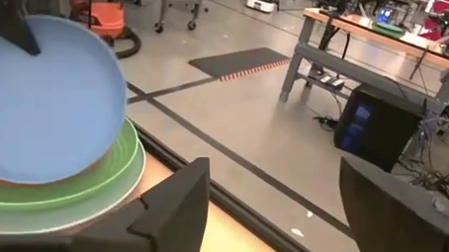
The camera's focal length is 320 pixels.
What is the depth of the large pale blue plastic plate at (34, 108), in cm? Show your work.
Physical size ≈ 17.1 cm
Opposite edges: (16, 46), (60, 179)
Size in the image = √((60 − 16)² + (179 − 46)²) = 140 px
Depth = focal length × physical size ÷ size in the image = 320 × 17.1 ÷ 140 = 39.1 cm
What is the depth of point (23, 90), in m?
0.393
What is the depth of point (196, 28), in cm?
409.4
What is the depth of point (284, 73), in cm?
348.3
